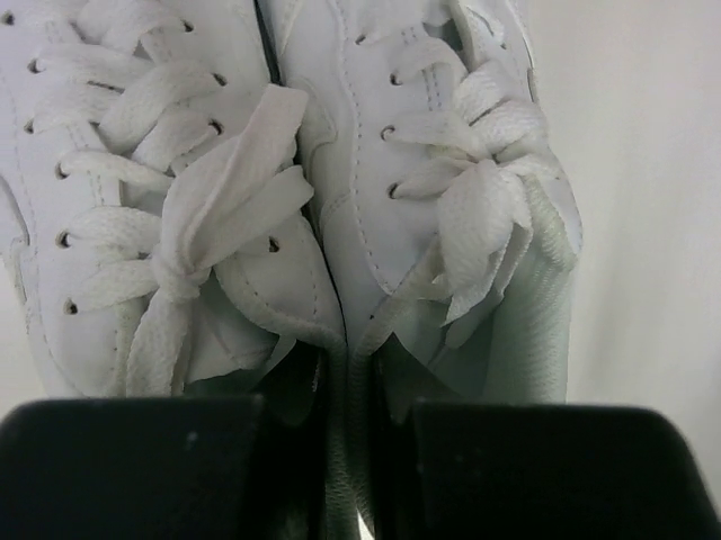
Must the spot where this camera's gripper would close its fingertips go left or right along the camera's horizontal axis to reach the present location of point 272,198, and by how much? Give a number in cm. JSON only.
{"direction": "left", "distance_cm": 1.8}

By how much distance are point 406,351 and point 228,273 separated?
0.046 meters

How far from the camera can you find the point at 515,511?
0.098ft

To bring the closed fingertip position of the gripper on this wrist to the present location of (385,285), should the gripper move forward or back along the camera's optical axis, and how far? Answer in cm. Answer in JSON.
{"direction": "back", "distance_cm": 4.5}

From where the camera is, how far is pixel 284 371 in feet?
0.313

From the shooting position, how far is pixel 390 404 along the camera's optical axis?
77 millimetres

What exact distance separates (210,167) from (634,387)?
0.851 feet

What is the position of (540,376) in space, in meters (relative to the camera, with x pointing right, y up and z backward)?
(0.051, -0.030, -0.126)

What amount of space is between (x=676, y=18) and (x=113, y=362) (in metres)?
0.271

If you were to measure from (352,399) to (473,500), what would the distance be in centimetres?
8.1

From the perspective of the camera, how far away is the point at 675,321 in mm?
246

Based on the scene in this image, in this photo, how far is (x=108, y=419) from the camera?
34 mm

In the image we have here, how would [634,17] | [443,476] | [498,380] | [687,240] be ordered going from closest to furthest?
[443,476] → [498,380] → [634,17] → [687,240]

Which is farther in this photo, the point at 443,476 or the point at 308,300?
the point at 308,300

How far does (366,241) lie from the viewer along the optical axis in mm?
109

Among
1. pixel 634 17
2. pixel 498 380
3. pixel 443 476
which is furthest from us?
pixel 634 17

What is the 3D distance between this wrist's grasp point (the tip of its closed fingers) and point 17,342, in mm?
142

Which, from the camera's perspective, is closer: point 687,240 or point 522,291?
point 522,291

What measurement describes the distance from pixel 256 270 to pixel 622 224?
0.202m

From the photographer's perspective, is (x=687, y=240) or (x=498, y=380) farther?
(x=687, y=240)

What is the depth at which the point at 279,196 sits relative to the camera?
4.23 inches

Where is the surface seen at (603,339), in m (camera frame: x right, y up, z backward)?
(0.131, -0.036, -0.238)

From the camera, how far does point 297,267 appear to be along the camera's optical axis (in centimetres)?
10.8

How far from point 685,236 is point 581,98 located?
0.323 feet

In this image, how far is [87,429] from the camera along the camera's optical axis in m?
0.033

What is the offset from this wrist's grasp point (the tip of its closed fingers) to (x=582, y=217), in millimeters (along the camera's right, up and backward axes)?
(114, 46, -70)

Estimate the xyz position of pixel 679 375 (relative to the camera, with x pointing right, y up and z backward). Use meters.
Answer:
(0.185, -0.060, -0.255)
